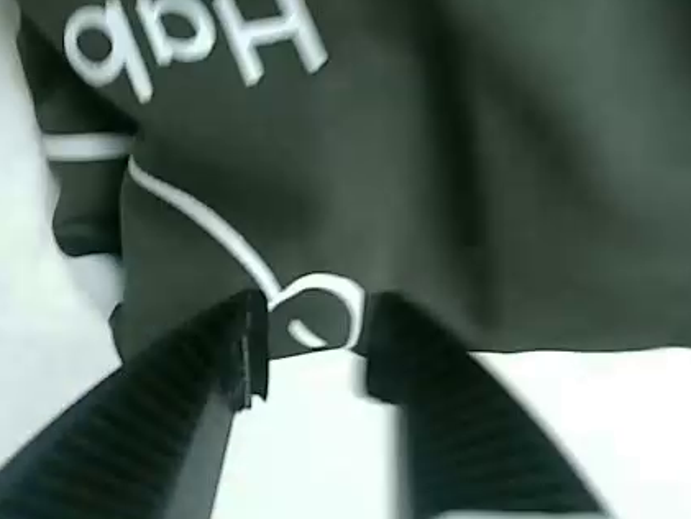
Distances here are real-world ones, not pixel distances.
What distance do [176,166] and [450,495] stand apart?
0.10 meters

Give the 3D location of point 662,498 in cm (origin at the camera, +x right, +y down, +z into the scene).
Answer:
(9.2, 6.9, 22.4)

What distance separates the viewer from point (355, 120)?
6.42 inches

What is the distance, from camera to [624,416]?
0.21 metres

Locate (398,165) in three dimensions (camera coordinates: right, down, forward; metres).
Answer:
(0.012, -0.022, 0.169)

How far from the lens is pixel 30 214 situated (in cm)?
17.8

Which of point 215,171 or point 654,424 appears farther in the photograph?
point 654,424

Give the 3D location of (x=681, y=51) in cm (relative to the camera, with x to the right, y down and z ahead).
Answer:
(7.3, -4.5, 16.4)

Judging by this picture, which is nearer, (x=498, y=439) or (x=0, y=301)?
(x=498, y=439)

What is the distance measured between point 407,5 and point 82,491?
115 millimetres

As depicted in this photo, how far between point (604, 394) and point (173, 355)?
0.14m

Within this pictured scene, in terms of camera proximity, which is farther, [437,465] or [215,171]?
[215,171]

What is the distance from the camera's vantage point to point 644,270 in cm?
17.2

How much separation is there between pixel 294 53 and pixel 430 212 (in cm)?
4.9

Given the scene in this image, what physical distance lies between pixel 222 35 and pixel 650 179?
9.7 cm

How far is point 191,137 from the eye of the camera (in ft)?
0.51

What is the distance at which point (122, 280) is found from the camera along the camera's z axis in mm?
182

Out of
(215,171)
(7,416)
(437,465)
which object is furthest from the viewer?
(7,416)

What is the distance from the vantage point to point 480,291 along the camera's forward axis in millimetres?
186

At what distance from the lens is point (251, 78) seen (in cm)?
15.6

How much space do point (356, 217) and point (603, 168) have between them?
0.05 meters

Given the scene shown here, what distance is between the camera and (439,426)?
101 millimetres

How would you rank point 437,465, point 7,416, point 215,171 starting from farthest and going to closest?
point 7,416 → point 215,171 → point 437,465
